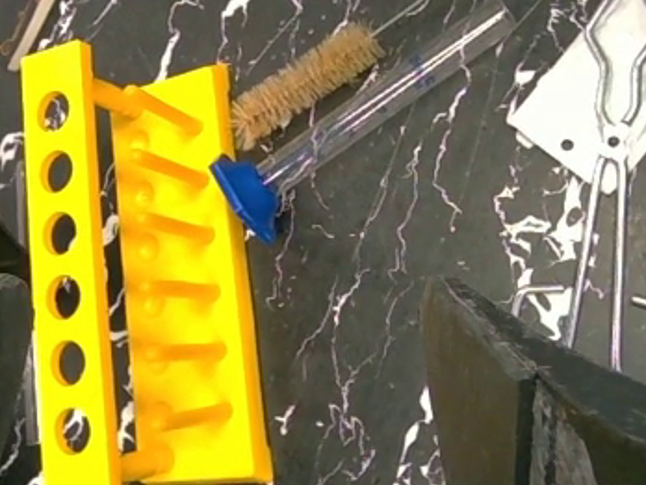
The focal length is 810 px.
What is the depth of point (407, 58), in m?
0.42
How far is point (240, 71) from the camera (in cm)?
47.5
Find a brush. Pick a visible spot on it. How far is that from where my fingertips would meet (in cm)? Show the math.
Where the fingertips would meet: pixel (218, 295), depth ~ 14.9 cm
Brush: pixel (344, 56), depth ~ 42.8 cm
Forward = object depth - fingertip depth = 42.8 - 14.9 = 27.9 cm
Right of the fingertips ~ 5.2 cm
Down from the fingertips ~ -9.3 cm
Straight-line distance = sqrt(forward**2 + right**2 + down**2) = sqrt(27.9**2 + 5.2**2 + (-9.3)**2) = 29.9 cm
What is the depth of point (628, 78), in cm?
37.7
